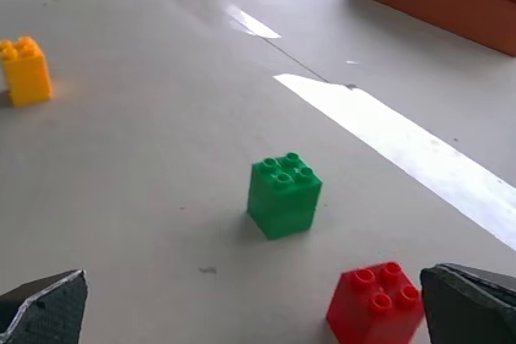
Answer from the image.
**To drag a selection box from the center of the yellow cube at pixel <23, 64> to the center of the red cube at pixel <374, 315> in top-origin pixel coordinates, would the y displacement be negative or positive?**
positive

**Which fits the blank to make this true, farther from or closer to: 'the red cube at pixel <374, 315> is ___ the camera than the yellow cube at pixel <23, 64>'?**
closer to

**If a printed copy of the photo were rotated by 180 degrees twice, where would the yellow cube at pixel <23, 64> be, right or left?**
left

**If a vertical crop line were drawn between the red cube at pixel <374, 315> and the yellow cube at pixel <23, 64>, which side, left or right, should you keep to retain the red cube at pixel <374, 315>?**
right

